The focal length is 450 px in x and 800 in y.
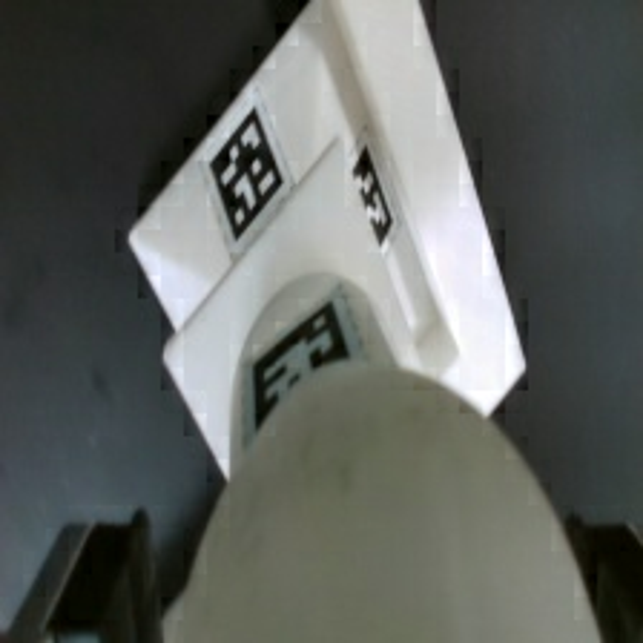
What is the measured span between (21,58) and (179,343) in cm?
9.3

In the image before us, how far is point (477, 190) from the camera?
7.50 inches

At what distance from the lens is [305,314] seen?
0.105 metres

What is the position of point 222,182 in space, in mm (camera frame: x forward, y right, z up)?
(159, -36, 26)

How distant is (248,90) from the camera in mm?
160

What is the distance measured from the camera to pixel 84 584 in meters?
0.072

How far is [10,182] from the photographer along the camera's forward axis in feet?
0.534

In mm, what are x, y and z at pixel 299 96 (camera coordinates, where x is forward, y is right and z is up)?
(156, -9, 43)

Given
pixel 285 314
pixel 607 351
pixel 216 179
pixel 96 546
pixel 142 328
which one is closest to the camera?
pixel 96 546

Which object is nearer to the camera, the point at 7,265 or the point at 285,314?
the point at 285,314

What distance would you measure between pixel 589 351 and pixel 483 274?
8.5cm

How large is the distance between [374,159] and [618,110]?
11.0cm

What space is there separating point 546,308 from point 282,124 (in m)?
0.130

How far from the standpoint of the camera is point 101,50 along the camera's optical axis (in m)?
0.159

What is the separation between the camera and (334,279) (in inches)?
4.41

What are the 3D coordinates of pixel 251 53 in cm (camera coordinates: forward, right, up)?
(16.6, -2.7, 5.4)

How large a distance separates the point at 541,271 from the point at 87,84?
0.615ft

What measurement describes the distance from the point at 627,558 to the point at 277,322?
0.242ft

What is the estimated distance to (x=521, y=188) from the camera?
0.633 feet

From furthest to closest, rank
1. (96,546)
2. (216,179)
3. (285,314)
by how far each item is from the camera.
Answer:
(216,179) > (285,314) > (96,546)

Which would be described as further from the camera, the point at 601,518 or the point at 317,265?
the point at 601,518

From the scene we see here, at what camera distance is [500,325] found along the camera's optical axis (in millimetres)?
170

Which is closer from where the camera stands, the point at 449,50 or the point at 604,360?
the point at 449,50
